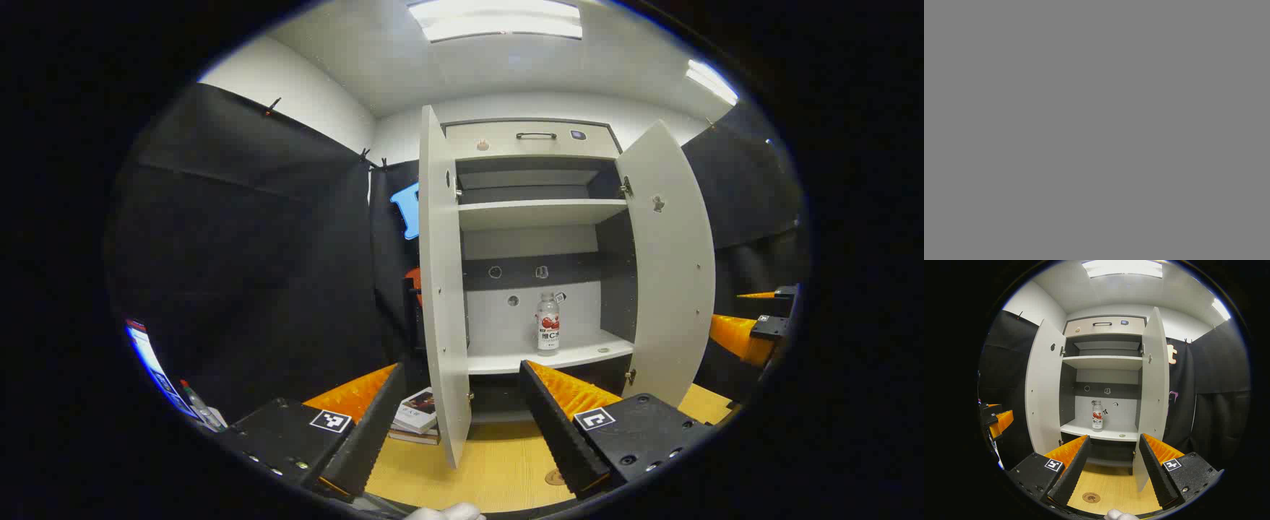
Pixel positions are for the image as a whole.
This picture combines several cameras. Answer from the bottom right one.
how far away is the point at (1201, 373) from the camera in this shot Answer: 0.869 meters
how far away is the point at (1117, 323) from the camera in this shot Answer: 0.521 meters
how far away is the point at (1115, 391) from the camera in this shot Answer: 0.780 meters
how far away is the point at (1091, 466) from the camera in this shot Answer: 0.648 meters
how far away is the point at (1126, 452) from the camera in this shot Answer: 0.663 meters
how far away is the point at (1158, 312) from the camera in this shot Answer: 0.251 meters
